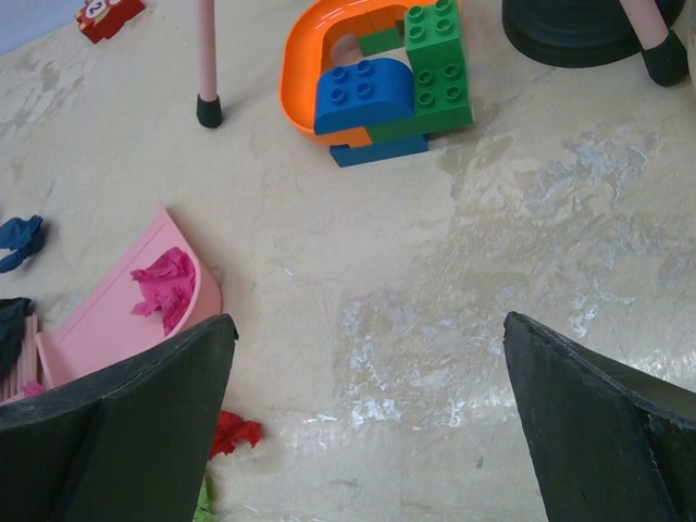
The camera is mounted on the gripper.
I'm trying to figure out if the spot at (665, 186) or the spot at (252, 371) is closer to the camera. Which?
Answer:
The spot at (665, 186).
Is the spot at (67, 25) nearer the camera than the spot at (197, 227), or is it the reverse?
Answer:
The spot at (197, 227).
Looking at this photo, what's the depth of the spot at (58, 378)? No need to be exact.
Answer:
356mm.
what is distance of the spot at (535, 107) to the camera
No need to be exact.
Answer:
292mm.
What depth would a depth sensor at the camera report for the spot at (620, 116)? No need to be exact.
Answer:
269mm.
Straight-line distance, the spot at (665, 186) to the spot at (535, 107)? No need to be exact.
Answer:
90mm.
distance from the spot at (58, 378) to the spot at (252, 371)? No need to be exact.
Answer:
164mm.
